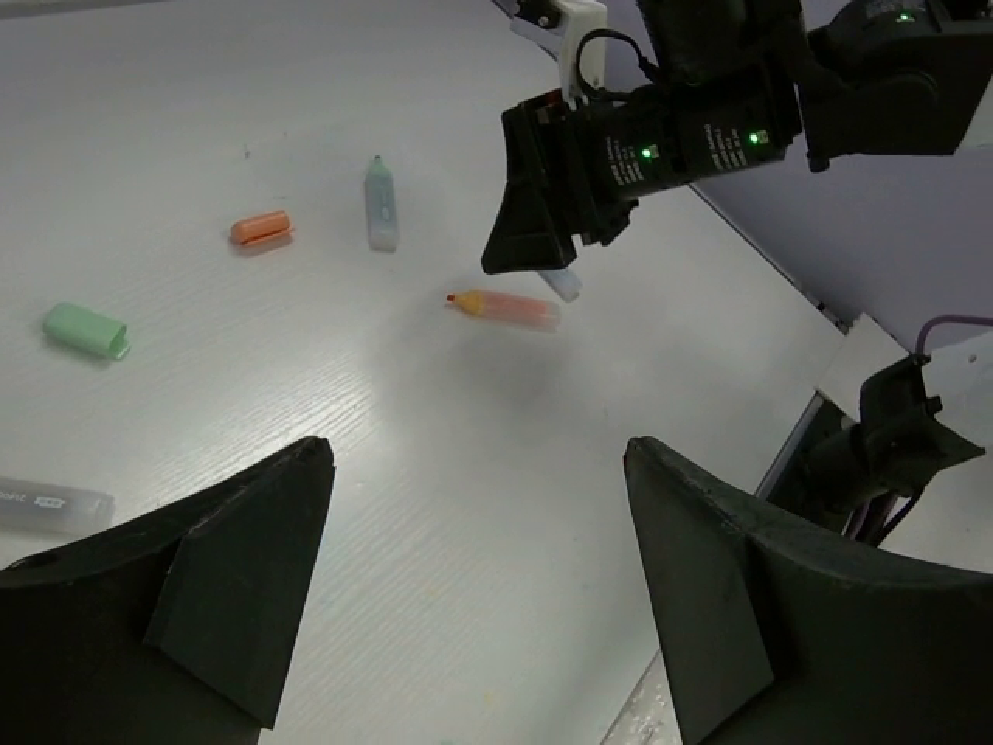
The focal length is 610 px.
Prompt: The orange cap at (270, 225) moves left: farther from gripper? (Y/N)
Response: Y

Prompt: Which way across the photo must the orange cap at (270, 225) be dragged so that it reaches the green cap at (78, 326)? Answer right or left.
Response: Left

